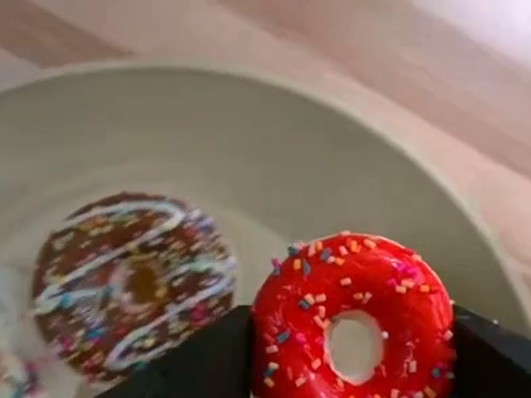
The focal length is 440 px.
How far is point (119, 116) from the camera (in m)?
0.120
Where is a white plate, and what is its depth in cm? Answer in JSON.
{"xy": [208, 136], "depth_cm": 12.5}
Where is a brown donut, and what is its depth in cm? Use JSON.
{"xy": [134, 263], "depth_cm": 10.5}
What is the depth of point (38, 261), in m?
0.101
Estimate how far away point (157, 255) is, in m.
0.108
